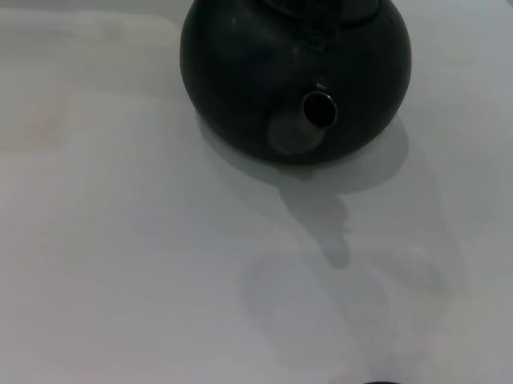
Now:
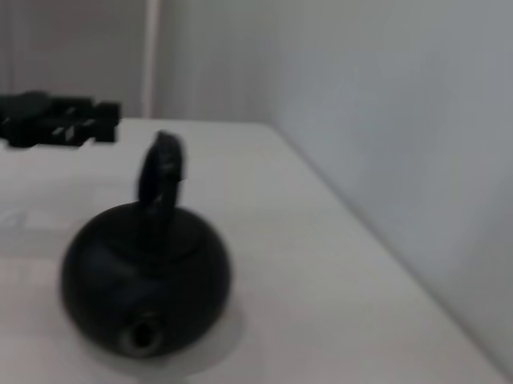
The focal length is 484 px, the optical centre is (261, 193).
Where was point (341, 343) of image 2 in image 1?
out of view
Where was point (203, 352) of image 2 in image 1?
[355, 171]
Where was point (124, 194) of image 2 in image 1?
out of view
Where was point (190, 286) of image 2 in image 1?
[363, 68]
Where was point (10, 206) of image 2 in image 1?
out of view
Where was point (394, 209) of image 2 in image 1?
out of view
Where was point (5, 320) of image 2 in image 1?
[115, 103]
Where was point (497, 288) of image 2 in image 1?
out of view
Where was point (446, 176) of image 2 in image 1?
out of view
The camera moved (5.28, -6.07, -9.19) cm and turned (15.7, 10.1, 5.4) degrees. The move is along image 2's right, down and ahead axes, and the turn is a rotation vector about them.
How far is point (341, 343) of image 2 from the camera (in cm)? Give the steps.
Same point in image 1: out of view, so can't triangulate
Estimated depth ≈ 41.7 cm
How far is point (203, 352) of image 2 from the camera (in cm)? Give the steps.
Same point in image 1: (355, 171)
Lens distortion: small
Without the rotation = (355, 171) rotated by (-15.7, -10.1, -5.4) degrees = (273, 300)
Parallax in x = 273 - 203 = 70 px
Pixels from centre = 273 - 261 = 12 px
Depth = (focal length · move right - pixels from centre · move ahead) / parallax = (484 · 5.28 - 12 · (-9.19)) / 70 = (2555.52 - (-110.28)) / 70 = 2665.8 / 70 = 38.1 cm
